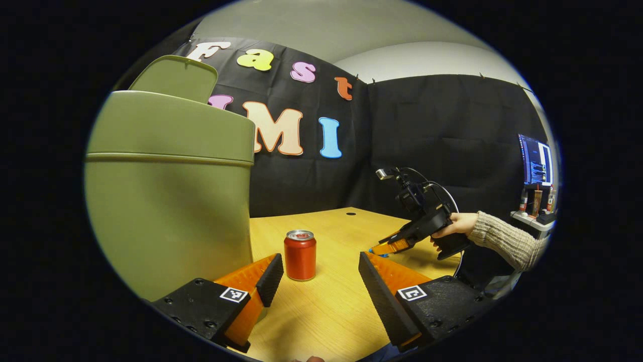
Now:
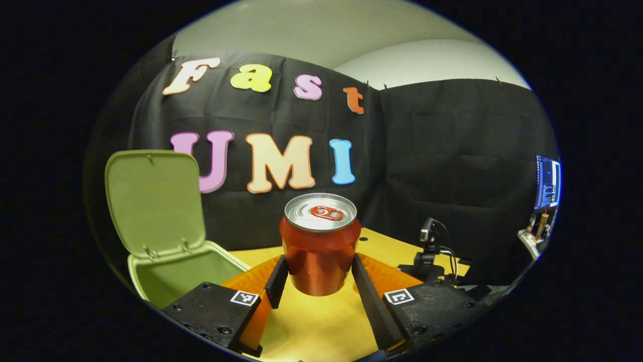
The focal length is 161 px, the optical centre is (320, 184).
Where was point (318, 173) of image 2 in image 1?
[306, 144]
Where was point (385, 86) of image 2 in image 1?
[373, 80]
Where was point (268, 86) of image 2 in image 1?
[268, 67]
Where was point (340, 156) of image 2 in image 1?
[328, 132]
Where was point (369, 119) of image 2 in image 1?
[357, 106]
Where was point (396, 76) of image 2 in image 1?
[384, 72]
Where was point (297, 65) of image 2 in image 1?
[296, 54]
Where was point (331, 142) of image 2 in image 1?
[320, 119]
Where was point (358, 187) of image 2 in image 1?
[345, 162]
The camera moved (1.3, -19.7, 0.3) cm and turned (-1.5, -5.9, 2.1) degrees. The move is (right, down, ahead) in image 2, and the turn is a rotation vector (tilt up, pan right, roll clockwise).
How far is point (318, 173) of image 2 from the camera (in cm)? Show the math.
Match in image 1: (306, 144)
Lens distortion: too large to triangulate
Depth by eye: about 81.7 cm
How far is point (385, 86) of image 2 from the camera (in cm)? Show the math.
Match in image 1: (373, 80)
Lens distortion: too large to triangulate
Depth by eye: about 104.9 cm
